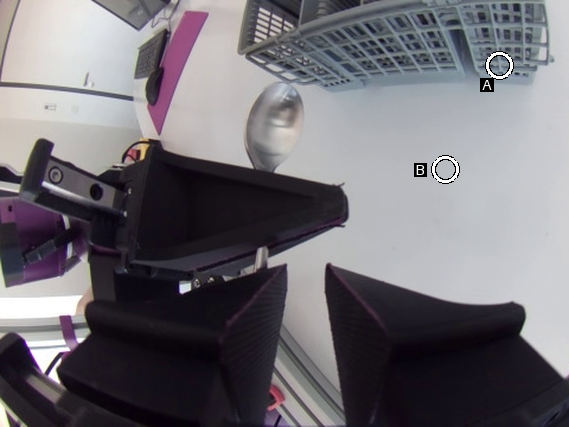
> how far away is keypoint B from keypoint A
9.7 centimeters.
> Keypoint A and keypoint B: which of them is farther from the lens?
Keypoint B.
